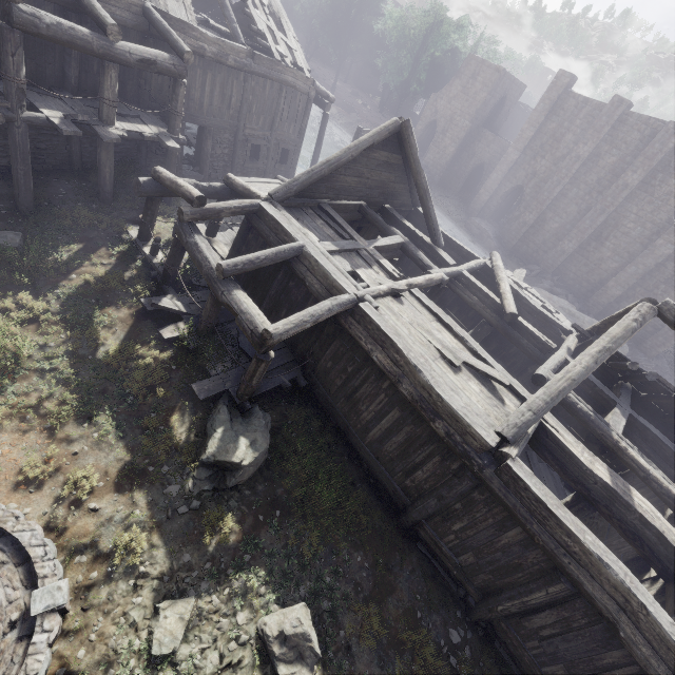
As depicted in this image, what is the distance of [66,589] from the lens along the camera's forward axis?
17.0ft

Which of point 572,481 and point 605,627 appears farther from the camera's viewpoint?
point 572,481

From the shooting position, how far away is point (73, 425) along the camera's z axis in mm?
7227

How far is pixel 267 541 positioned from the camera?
7293mm

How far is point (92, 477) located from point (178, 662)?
11.8 ft

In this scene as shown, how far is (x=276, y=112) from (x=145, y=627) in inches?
824

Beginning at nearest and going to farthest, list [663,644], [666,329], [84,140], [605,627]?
[663,644], [605,627], [84,140], [666,329]

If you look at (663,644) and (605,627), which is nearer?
(663,644)

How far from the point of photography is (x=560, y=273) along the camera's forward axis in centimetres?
3020

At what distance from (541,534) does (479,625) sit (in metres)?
3.42

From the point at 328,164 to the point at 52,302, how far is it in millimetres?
8768

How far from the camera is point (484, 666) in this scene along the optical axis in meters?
7.35

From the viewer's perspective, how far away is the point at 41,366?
7.66 m

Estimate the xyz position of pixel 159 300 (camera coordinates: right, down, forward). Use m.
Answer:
(-4.99, -1.05, 9.47)

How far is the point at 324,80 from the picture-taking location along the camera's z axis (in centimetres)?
4706

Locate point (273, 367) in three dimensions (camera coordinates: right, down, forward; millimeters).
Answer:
(-1864, 878, 9859)

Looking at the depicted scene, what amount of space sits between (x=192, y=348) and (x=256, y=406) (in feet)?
8.12

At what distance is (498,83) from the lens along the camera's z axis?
31.2 m

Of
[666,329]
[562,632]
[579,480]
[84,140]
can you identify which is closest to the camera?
[562,632]

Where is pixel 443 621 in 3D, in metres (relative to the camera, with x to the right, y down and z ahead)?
(2.40, 6.44, 7.65)

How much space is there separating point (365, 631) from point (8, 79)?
605 inches

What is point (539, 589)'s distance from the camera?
6668mm

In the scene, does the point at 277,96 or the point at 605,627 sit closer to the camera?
the point at 605,627
